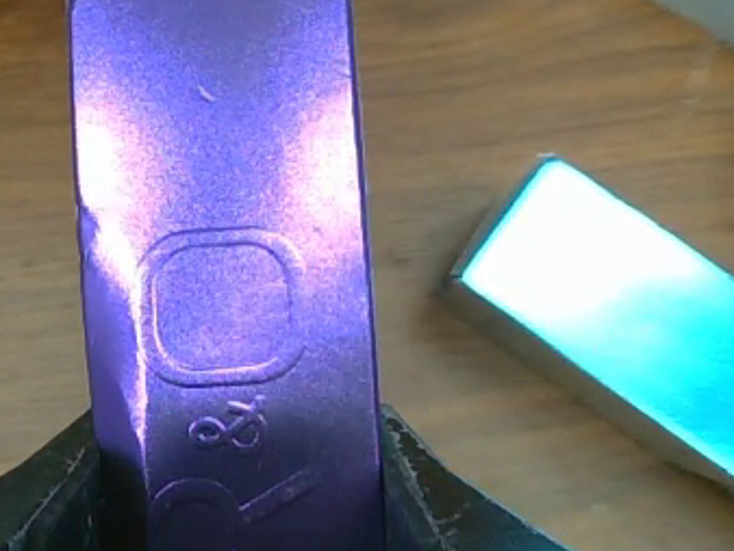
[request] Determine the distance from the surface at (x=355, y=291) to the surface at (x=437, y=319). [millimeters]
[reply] They're about 143 millimeters apart.
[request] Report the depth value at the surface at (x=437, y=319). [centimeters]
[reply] About 26 centimeters from the camera.
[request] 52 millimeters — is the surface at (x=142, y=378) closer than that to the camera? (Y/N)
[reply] N.
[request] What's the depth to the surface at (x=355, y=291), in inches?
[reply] Around 5 inches.
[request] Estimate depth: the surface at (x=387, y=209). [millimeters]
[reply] It's 261 millimeters away.
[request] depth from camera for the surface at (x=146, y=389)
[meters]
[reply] Roughly 0.11 meters.
